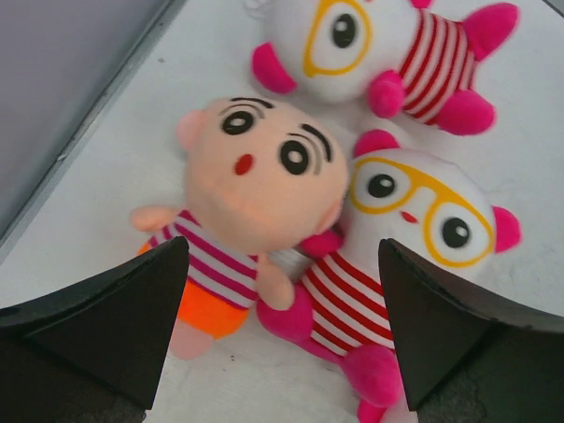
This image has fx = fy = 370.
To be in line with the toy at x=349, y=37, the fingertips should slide 0.039 meters to the right.
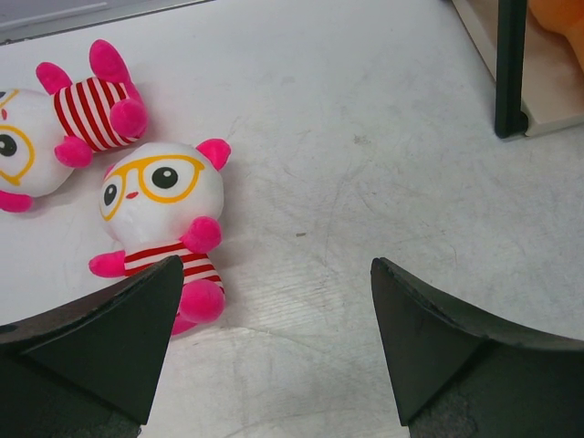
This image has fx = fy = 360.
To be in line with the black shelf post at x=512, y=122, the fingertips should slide 0.237 meters to the right.
